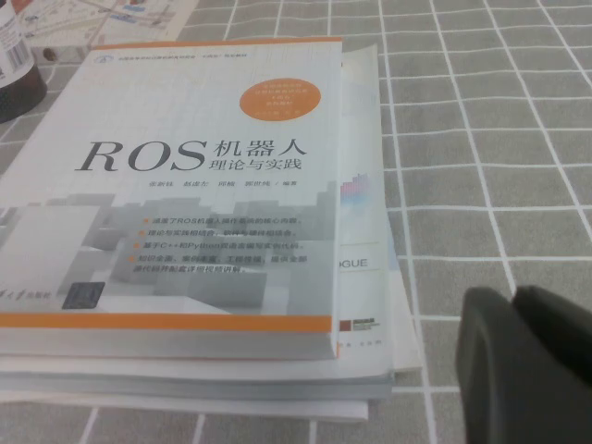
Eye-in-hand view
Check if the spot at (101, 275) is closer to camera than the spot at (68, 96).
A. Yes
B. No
A. Yes
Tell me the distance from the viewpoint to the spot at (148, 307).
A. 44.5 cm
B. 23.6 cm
B. 23.6 cm
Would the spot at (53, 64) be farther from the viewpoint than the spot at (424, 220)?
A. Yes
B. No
A. Yes
